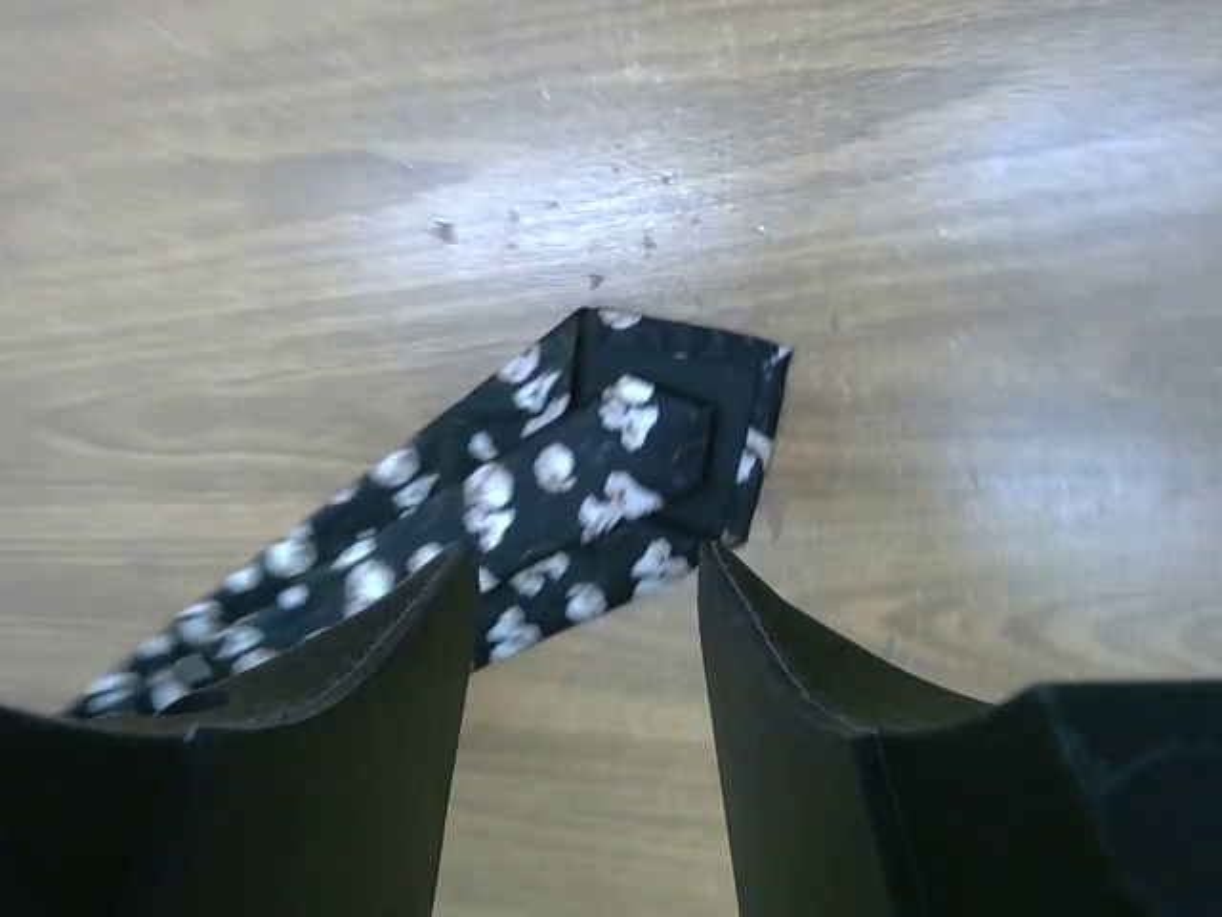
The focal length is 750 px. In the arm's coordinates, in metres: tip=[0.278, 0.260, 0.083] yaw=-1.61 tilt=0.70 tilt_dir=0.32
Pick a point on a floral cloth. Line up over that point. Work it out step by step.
Floral cloth: at (613, 449)
Where the gripper would land: (660, 483)
Gap right in the image ≈ -0.013 m
Gap up in the image ≈ 0.009 m
Image right, in the arm's axes = (cos(yaw), sin(yaw)) = (cos(-1.61), sin(-1.61)) = (-0.039, -0.999)
Image up, in the arm's axes = (-sin(yaw), cos(yaw)) = (0.999, -0.039)
Move = gap right × image right + gap up × image up = -0.013 × (-0.039, -0.999) + 0.009 × (0.999, -0.039) = (0.009, 0.013) m
New position = tip + move = (0.278, 0.260) + (0.009, 0.013) = (0.287, 0.273) m
Length of the move = √(0.009² + 0.013²) = 0.016 m
Lined up already (within 0.02 m)? 0.016 < 0.02, so yes
